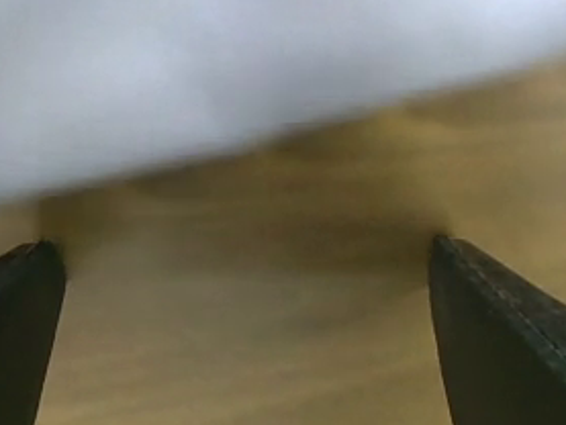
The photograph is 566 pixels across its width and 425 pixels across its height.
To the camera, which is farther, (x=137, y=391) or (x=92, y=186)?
(x=137, y=391)

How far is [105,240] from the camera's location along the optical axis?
15.1 centimetres

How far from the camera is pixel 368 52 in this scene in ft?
0.432

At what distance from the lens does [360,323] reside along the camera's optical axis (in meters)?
0.160

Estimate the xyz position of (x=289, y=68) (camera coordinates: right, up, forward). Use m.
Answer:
(0.001, 0.024, 0.133)

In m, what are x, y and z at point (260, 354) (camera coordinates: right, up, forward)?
(-0.005, -0.029, 0.164)

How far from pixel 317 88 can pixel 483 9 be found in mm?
30

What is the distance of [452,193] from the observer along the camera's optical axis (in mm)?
146

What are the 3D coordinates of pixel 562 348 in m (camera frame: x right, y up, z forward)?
(0.032, -0.015, 0.093)

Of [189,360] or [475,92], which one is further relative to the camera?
[189,360]

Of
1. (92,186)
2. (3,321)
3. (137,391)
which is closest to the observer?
(3,321)

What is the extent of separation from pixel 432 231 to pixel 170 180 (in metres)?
0.049

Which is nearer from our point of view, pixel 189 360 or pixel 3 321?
pixel 3 321

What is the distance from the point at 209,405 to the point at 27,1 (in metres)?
0.091

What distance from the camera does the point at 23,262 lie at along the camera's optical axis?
0.433 feet

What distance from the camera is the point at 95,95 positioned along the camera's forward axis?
0.136m

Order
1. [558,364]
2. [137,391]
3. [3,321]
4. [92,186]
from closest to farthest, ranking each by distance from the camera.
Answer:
[558,364] < [3,321] < [92,186] < [137,391]

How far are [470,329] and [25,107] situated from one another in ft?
0.271

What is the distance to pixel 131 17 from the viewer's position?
0.423ft

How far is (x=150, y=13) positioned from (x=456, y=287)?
67mm

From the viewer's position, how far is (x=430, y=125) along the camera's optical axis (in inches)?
5.46

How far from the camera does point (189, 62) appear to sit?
0.436 ft
